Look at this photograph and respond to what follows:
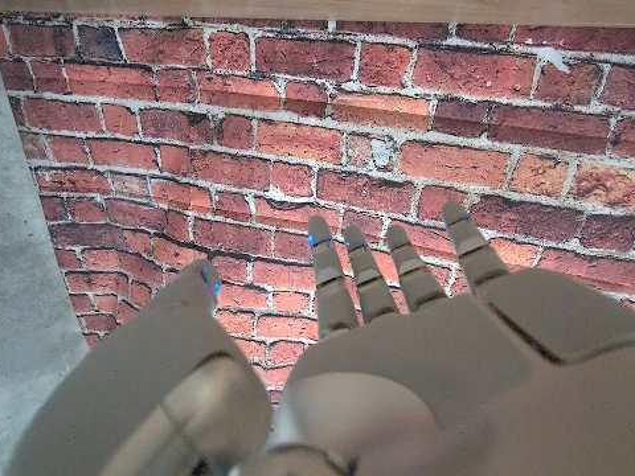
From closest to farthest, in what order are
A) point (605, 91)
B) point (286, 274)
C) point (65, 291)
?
point (605, 91) < point (286, 274) < point (65, 291)

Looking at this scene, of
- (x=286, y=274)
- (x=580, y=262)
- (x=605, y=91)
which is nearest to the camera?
(x=605, y=91)

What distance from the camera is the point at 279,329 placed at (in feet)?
2.431

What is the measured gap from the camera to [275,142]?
60.4 cm

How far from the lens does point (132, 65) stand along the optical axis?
655mm

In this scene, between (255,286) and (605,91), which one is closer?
(605,91)

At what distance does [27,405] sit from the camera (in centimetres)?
96.4

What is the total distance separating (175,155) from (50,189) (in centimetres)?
38.7

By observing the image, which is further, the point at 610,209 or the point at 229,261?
the point at 229,261

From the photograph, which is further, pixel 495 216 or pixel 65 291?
pixel 65 291

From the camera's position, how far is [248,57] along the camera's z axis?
1.890 ft

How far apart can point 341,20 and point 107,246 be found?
0.786m

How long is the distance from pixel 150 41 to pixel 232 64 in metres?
0.179

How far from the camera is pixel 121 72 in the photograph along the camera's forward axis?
66.7 centimetres

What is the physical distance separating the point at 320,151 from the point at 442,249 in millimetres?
297

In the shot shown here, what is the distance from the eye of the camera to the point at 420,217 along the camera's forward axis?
1.818ft

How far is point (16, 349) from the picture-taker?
0.918 metres

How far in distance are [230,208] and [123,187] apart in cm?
30.1

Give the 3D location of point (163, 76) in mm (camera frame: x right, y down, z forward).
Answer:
(-311, -305, 645)

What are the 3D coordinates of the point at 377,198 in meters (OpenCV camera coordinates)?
(0.121, -0.070, 0.571)

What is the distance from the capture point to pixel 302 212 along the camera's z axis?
0.635 meters

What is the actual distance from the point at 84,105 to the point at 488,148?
857 mm

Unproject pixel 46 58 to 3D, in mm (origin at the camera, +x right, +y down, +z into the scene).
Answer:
(-577, -354, 703)
